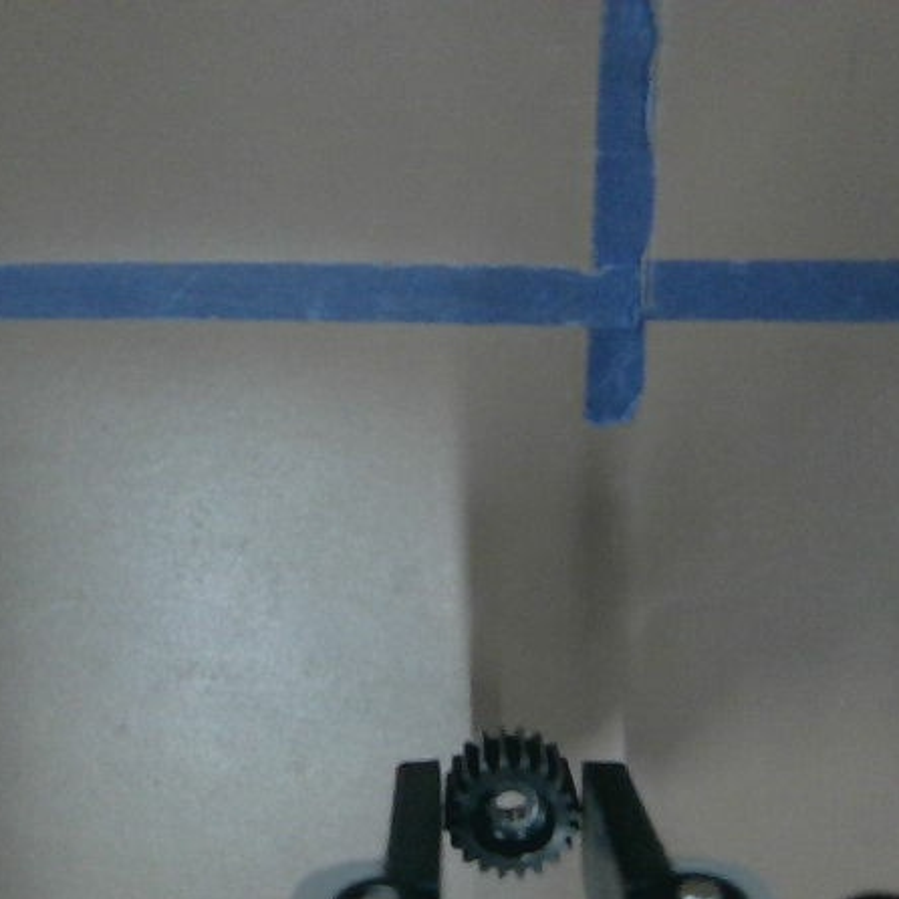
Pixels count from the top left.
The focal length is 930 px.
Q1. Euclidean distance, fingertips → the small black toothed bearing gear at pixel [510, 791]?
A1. 1.3 cm.

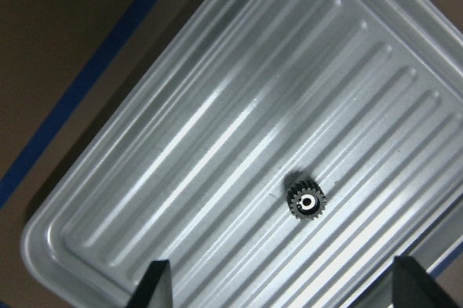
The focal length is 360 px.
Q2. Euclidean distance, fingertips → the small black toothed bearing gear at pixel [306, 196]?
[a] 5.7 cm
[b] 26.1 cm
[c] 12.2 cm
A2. [a] 5.7 cm

